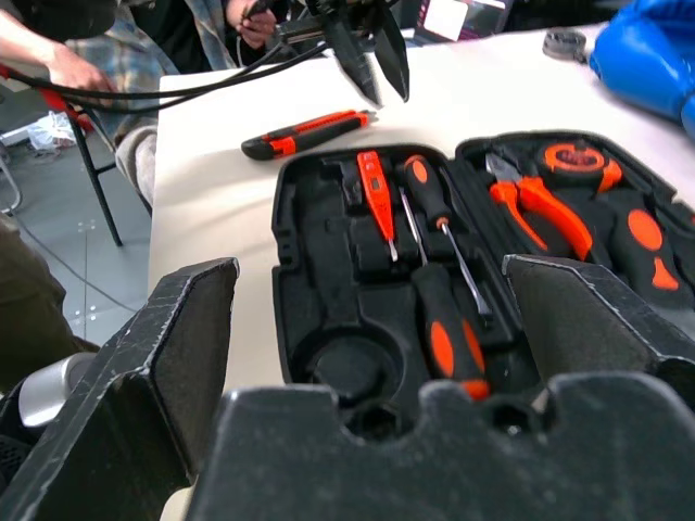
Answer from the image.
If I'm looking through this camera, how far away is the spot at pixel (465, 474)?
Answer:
Around 44mm.
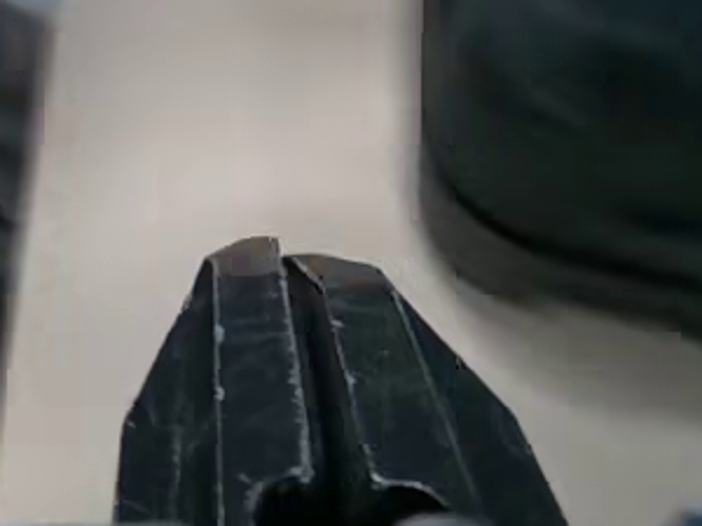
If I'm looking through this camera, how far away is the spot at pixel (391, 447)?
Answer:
Around 65mm.
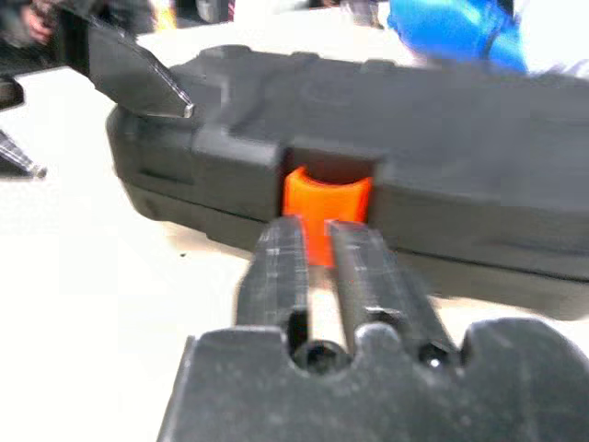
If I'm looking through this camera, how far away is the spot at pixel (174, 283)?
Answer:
Around 157mm.
